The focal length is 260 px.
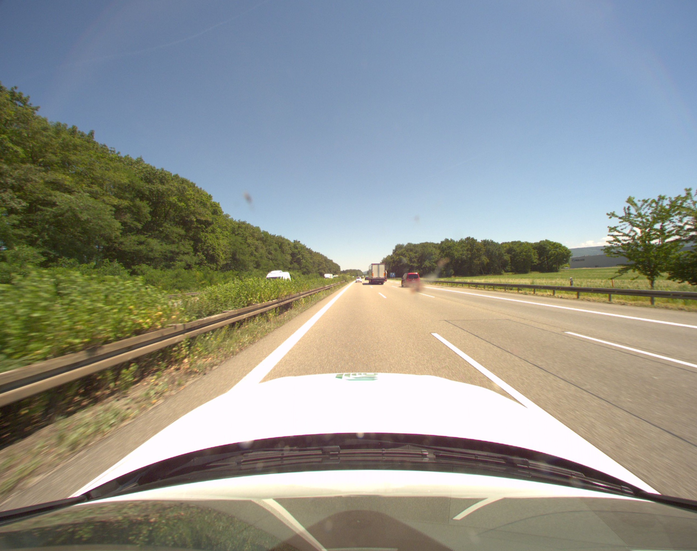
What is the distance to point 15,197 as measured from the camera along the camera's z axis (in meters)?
21.5

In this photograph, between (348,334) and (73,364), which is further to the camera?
(348,334)

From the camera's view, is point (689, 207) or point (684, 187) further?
point (684, 187)

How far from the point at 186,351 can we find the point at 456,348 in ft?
16.9

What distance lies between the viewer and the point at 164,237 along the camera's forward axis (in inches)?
1739

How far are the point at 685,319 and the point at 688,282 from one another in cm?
1133

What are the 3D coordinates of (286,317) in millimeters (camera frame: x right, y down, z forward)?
(-2456, 1589, 9579)

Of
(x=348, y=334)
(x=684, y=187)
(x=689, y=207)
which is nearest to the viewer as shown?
(x=348, y=334)

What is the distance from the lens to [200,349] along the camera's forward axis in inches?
188

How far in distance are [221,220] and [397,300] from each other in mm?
64454

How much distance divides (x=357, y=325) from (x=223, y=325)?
12.3 ft

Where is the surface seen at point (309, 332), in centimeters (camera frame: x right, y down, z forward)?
(-120, 160, 724)

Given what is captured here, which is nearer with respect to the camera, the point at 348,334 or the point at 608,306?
the point at 348,334

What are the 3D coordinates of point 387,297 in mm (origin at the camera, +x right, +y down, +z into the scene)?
(2496, 1670, 18921)

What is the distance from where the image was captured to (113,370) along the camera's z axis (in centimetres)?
338

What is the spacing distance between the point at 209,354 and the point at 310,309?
7.38 metres

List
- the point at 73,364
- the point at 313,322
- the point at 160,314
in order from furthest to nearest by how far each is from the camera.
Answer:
the point at 313,322, the point at 160,314, the point at 73,364

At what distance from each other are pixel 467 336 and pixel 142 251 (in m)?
46.5

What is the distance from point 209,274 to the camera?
45.6m

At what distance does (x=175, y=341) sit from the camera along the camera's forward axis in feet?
14.8

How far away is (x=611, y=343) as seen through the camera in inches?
219

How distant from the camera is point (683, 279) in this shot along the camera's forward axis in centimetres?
1558

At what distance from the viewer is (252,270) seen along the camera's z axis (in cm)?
6610
